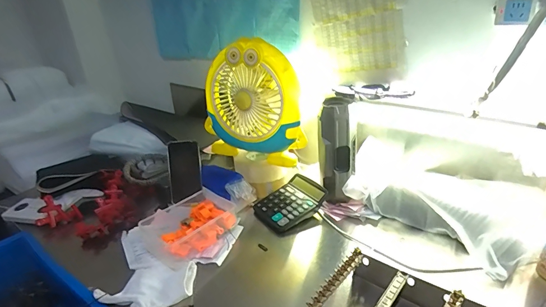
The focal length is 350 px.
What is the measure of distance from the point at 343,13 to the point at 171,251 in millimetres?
621

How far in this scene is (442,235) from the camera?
2.317 feet

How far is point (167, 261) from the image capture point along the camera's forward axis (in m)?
0.66

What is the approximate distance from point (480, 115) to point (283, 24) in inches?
19.88

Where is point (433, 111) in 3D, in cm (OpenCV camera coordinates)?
(33.3, -8.7, 72.8)

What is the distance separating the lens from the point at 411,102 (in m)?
0.75

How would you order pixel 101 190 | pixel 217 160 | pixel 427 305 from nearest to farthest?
pixel 427 305
pixel 101 190
pixel 217 160

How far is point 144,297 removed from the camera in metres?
0.59

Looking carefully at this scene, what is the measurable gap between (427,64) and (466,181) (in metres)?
0.27

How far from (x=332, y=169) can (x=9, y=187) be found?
3.342ft

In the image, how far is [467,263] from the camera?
66.9 cm

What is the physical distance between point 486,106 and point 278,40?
20.13 inches

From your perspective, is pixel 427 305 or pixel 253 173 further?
pixel 253 173

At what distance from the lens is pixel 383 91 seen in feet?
2.51

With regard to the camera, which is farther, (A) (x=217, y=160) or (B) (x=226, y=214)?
(A) (x=217, y=160)

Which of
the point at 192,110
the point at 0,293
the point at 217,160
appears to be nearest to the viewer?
the point at 0,293

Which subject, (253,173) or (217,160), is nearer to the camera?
(253,173)

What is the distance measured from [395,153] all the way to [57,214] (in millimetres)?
802

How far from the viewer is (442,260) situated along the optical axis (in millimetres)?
701

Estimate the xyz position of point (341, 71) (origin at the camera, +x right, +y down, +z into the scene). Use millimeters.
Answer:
(166, -199, 853)

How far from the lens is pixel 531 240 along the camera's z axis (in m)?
0.66

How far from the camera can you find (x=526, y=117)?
64.1 centimetres

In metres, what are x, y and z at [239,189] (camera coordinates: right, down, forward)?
(-0.076, 0.081, 0.796)
